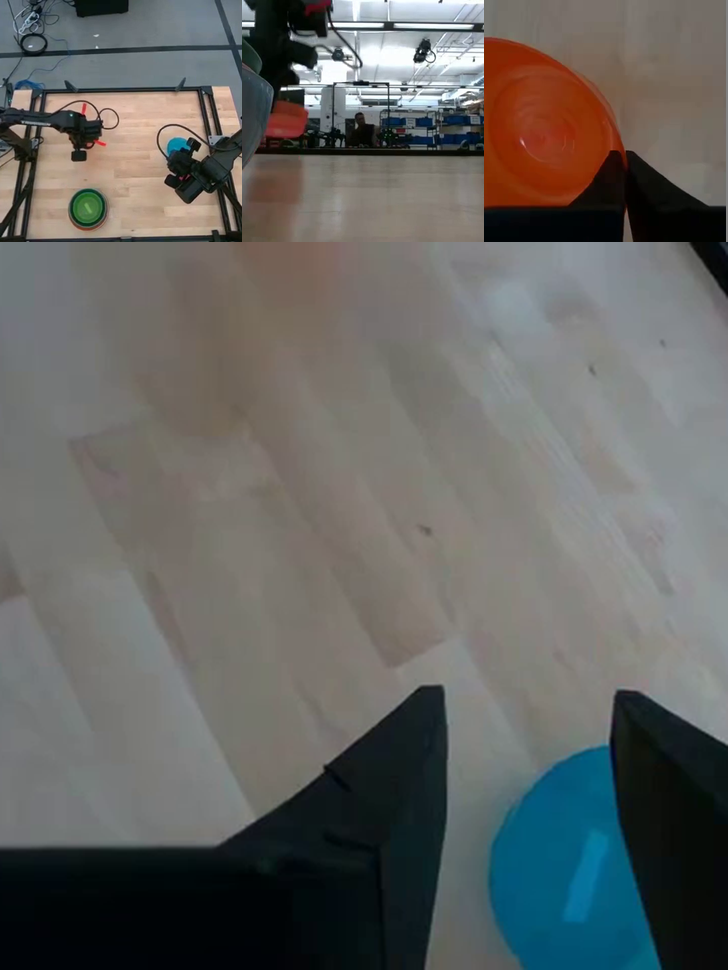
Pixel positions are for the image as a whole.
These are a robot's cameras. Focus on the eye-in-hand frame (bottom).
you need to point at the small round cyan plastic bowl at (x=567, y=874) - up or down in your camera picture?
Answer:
down
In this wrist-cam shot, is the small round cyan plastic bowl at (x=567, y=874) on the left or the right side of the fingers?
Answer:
right
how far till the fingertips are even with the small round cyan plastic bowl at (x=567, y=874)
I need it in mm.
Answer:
164
